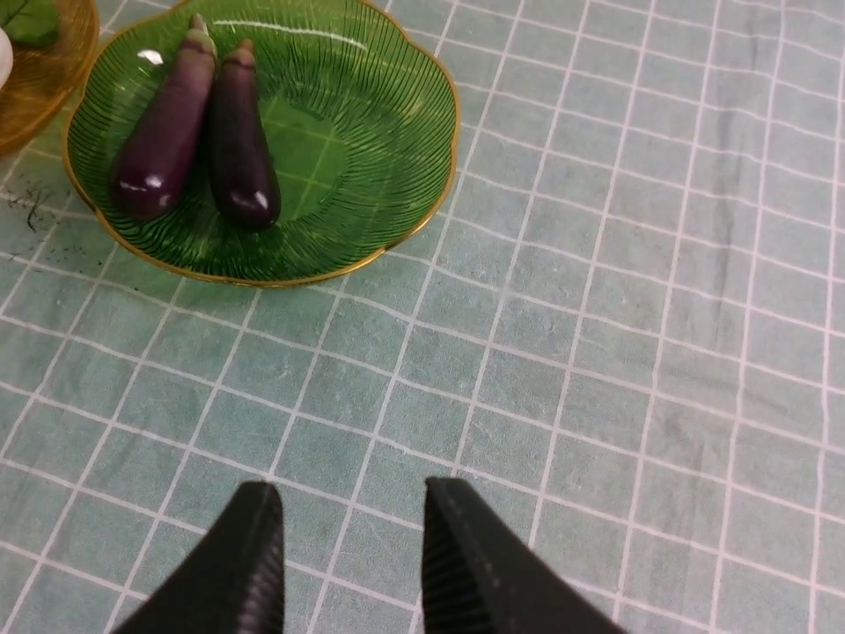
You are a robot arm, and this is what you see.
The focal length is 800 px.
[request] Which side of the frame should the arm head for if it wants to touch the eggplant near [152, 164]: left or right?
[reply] Left.
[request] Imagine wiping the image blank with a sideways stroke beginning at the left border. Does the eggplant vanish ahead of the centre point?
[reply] Yes.
